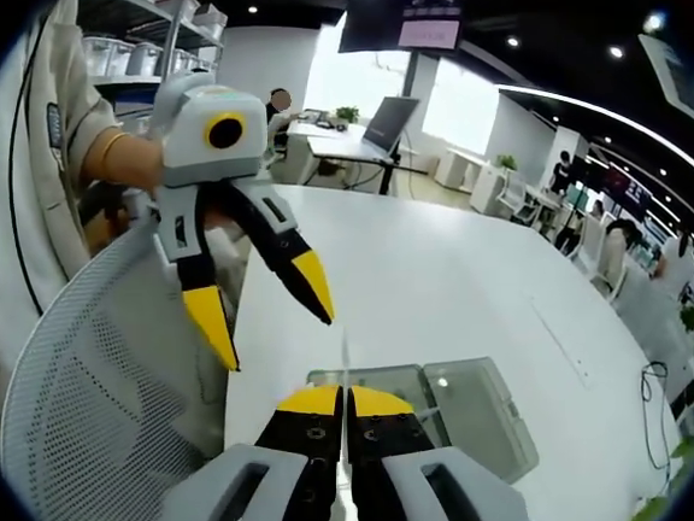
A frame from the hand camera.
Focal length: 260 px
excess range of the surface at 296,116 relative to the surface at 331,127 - 45 cm
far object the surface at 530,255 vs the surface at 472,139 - The surface at 472,139
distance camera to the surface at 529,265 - 63 cm
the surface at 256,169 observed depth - 16 cm
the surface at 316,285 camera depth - 17 cm
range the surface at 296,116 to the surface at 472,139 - 351 cm
